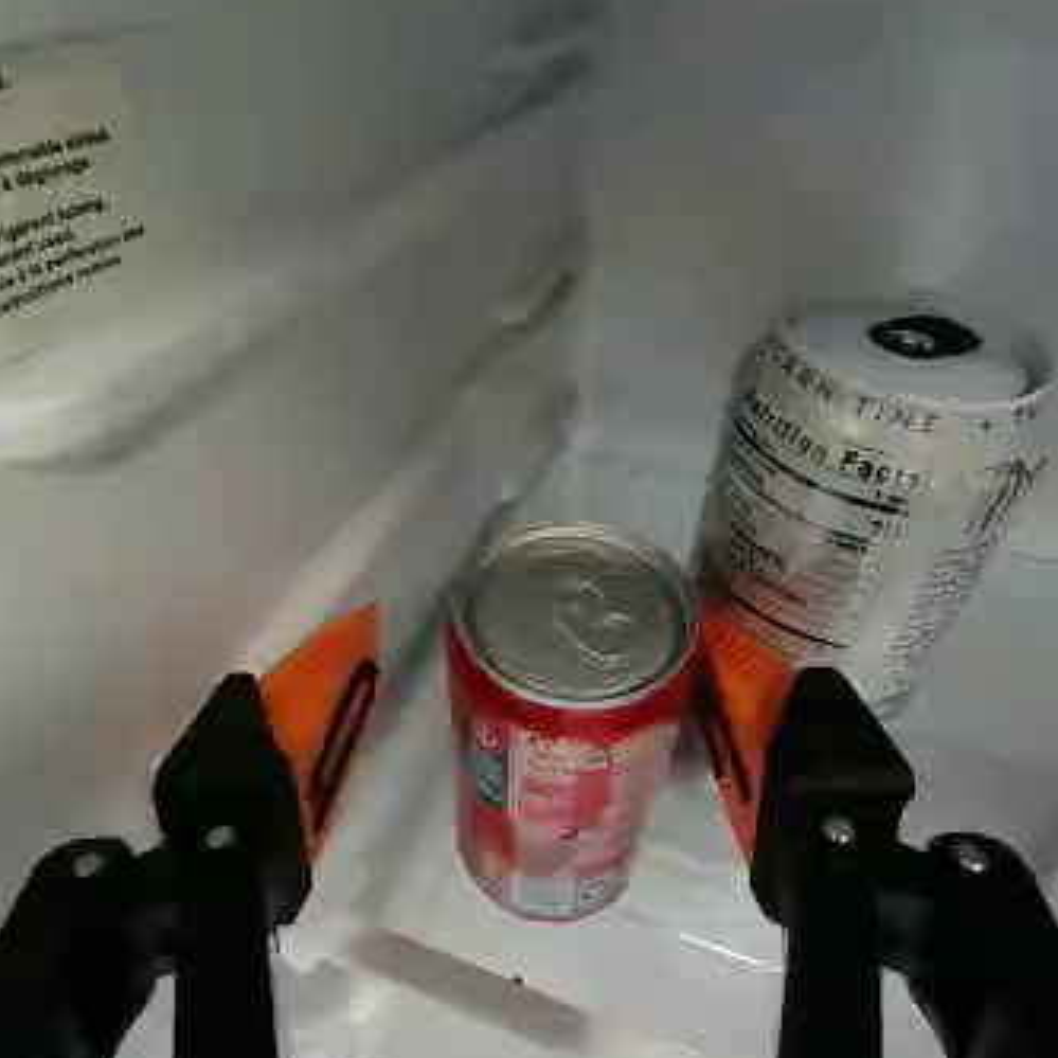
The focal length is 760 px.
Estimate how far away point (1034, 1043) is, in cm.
9.1
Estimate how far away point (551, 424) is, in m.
0.365
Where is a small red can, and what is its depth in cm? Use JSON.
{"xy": [570, 630], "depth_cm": 16.5}
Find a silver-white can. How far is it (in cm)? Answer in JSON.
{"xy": [872, 471], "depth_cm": 14.7}
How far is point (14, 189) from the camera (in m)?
0.099
